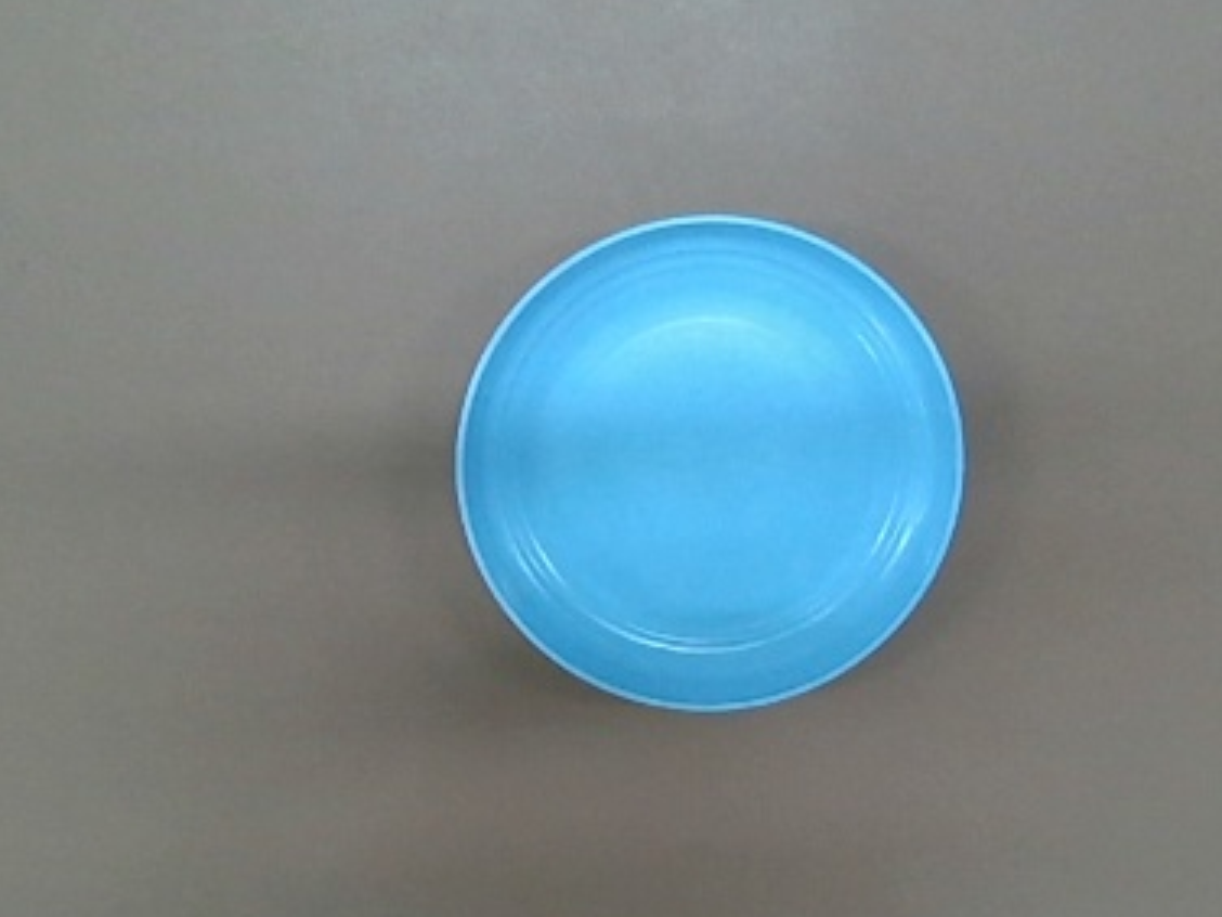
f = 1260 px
From the camera, how far is the blue plate at pixel (x=710, y=440)?
1: 509 millimeters
2: 3352 millimeters
3: 1789 millimeters
4: 954 millimeters
1
Is the width of the blue plate at pixel (x=710, y=440) above 80 millimeters?
1: No
2: Yes
2
